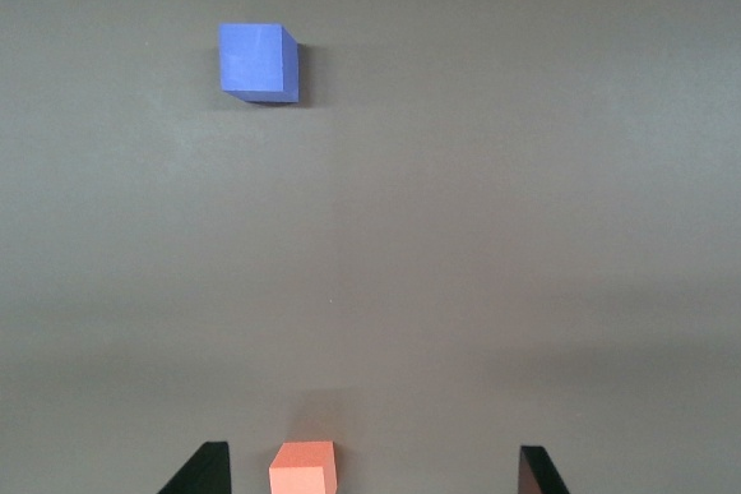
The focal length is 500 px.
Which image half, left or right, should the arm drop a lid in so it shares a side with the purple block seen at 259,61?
left

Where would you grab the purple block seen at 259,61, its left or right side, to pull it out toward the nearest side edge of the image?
left

